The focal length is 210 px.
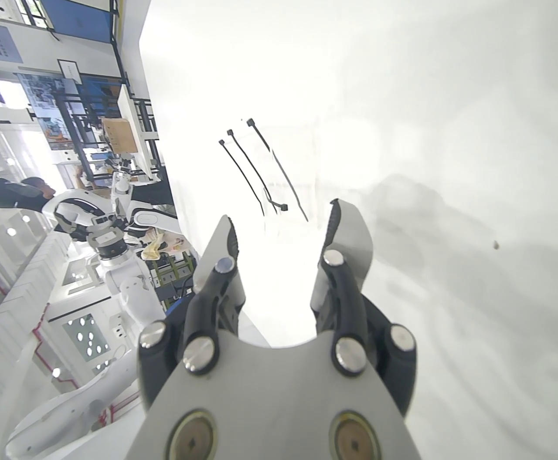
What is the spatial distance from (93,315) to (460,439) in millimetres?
6645

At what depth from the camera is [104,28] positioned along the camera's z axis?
326.0cm

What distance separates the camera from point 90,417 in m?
0.493

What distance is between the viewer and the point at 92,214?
56.80 inches

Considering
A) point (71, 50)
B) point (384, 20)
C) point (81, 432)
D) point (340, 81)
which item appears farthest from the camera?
point (71, 50)

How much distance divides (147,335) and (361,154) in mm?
145

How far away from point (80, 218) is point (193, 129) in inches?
64.31

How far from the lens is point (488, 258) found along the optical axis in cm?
9.5

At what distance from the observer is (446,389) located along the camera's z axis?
0.409 feet

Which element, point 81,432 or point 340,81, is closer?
point 340,81

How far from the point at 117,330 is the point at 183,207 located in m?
6.200

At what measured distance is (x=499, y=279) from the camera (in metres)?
0.093

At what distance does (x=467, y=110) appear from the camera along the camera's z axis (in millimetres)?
88

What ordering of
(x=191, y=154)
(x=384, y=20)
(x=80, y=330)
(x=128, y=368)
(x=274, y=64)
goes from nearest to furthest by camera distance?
(x=384, y=20) < (x=274, y=64) < (x=191, y=154) < (x=128, y=368) < (x=80, y=330)

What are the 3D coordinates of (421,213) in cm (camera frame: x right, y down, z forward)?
(7.9, -0.4, 11.3)

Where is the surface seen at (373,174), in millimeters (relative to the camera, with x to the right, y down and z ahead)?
(59, -30, 128)

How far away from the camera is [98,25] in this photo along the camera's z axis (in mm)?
3160

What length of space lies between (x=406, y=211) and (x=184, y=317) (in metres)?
0.129

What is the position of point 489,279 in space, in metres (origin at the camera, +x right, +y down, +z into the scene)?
(0.101, 0.029, 0.097)

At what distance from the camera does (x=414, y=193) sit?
0.370 feet

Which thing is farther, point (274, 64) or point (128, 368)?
point (128, 368)

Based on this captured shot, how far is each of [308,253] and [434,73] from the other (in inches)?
6.04

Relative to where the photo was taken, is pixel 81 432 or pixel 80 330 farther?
pixel 80 330
